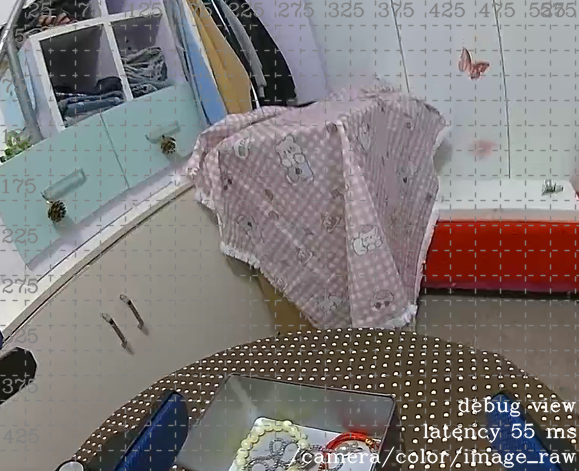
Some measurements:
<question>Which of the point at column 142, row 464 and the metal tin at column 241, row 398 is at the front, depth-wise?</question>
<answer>The point at column 142, row 464.</answer>
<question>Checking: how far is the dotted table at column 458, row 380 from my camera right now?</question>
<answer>28.6 cm.</answer>
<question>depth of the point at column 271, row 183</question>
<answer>103.3 cm.</answer>
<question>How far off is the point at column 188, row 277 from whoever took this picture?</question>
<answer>104.2 cm.</answer>
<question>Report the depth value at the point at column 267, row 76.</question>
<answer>137.3 cm.</answer>
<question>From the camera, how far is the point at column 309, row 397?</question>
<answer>26.6 cm.</answer>
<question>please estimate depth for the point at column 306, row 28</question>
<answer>139.2 cm.</answer>
